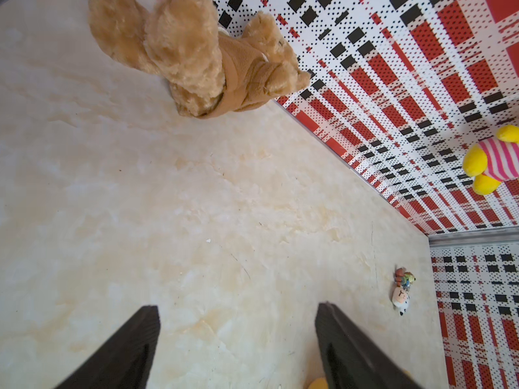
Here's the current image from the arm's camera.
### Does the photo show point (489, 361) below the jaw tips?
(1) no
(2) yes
(2)

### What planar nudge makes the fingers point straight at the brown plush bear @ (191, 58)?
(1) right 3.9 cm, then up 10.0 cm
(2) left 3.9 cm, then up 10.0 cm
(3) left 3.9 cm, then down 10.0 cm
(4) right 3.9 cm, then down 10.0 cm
(2)

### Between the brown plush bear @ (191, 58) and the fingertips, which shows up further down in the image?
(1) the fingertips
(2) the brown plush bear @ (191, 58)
(1)

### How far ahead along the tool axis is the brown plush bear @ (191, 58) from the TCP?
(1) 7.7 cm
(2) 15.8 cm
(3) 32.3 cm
(2)

